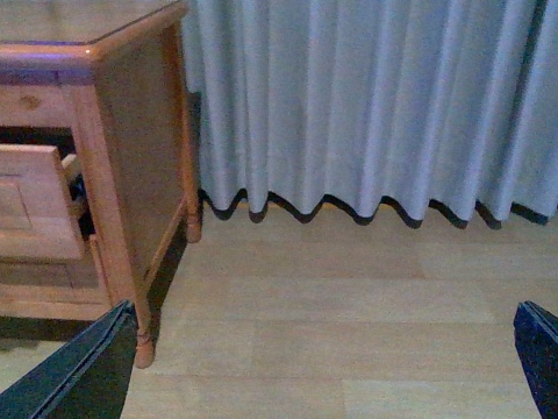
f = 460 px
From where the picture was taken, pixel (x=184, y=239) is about 107.6 centimetres away.
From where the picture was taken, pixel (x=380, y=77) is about 93.2 centimetres away.
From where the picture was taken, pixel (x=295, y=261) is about 99.4 centimetres away.
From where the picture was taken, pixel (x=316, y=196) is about 110.2 centimetres away.
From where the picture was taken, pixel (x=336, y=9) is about 88.4 centimetres away.
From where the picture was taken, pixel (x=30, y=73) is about 48.4 centimetres away.
